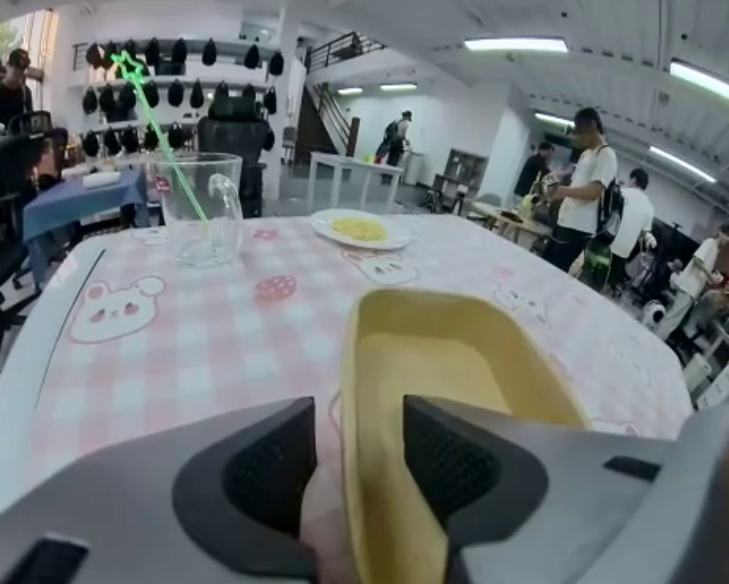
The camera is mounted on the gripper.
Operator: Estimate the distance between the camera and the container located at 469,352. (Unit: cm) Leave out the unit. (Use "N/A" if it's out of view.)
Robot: 14.5
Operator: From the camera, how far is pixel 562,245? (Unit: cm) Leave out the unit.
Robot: 126.7
